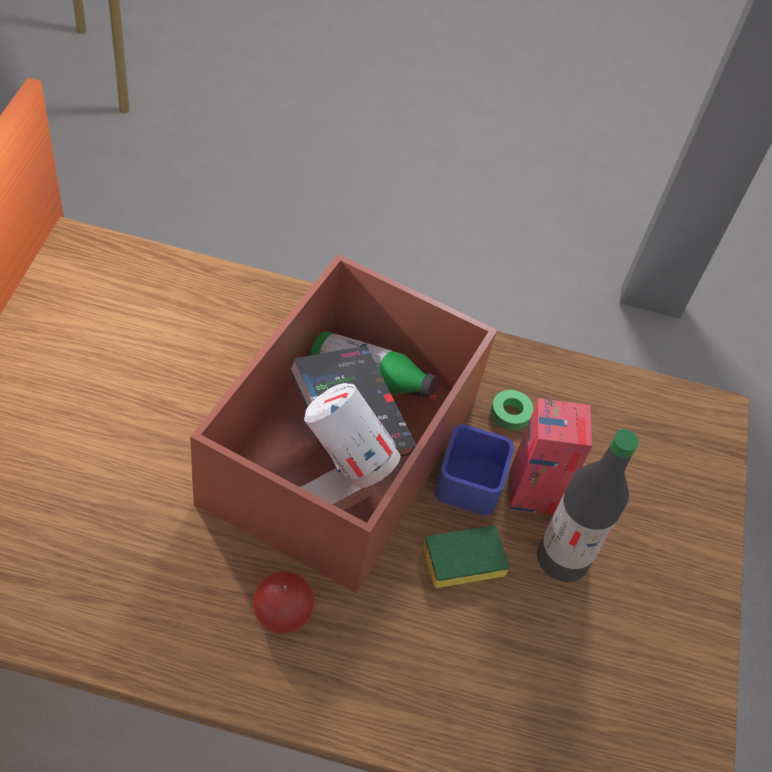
- distance camera to the sponge at (465, 556): 1.48 m
- spatial distance the spot at pixel (438, 577) to the spot at pixel (516, 327): 1.39 m
- estimated depth of the spot at pixel (191, 696): 1.34 m
- the spot at pixel (438, 577) depth (from camera): 1.45 m
